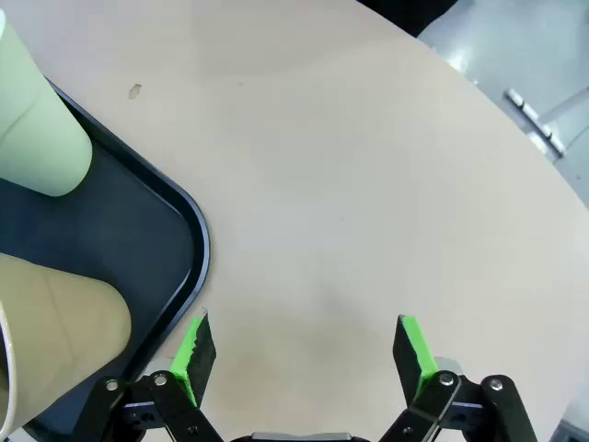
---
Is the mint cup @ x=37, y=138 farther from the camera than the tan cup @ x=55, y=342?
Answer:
yes
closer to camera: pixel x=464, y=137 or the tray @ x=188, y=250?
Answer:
That's the tray @ x=188, y=250.
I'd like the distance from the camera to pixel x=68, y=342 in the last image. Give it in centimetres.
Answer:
Roughly 12.4 cm.
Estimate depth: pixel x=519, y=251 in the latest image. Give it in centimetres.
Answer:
About 28.4 cm from the camera.
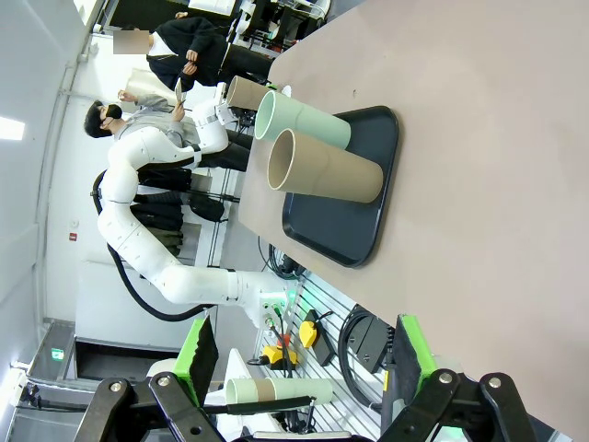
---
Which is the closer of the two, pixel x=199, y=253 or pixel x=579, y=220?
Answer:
Going with pixel x=579, y=220.
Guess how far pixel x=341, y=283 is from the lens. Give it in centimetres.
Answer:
About 55.4 cm.
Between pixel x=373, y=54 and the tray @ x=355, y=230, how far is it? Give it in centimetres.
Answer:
Best guess: 33.4 cm.
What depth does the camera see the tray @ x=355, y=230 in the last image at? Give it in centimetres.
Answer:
Its depth is about 54.1 cm.
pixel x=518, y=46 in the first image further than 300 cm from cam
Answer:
no
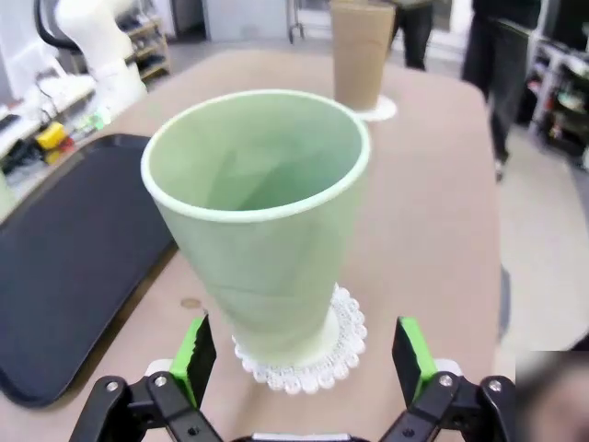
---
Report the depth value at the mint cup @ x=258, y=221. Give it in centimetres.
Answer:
It's 9.6 cm away.
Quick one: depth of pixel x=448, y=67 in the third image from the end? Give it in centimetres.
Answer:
30.8 cm, roughly.
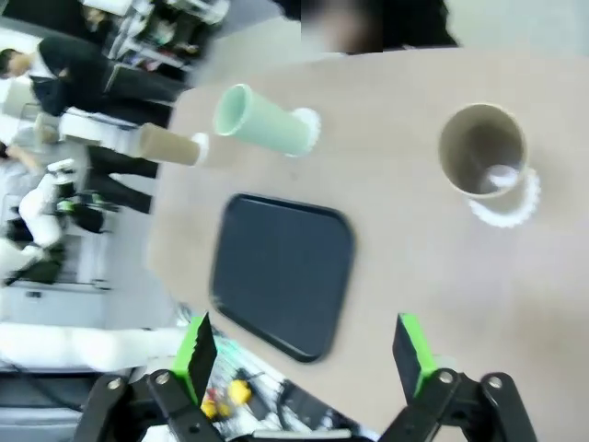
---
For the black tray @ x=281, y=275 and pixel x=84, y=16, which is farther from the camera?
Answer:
Pixel x=84, y=16.
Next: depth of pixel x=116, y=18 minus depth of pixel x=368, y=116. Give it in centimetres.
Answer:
Roughly 210.7 cm farther from the camera.
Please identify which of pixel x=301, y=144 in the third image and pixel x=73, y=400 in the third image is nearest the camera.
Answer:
Should be pixel x=301, y=144 in the third image.
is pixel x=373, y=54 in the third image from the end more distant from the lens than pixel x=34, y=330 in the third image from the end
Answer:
no
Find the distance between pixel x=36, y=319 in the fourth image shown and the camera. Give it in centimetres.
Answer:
That's 312.4 cm.
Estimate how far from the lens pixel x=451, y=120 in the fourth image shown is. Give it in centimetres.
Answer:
Around 26.9 cm.
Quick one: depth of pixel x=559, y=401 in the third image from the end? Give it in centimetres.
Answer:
Its depth is about 20.8 cm.
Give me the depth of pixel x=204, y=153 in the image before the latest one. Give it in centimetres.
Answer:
Somewhere near 15.5 cm.
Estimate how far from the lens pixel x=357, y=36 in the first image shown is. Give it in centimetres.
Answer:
Somewhere near 29.7 cm.
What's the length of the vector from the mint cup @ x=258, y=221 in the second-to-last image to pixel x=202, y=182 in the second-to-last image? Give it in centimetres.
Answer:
Around 7.5 cm, point to point.
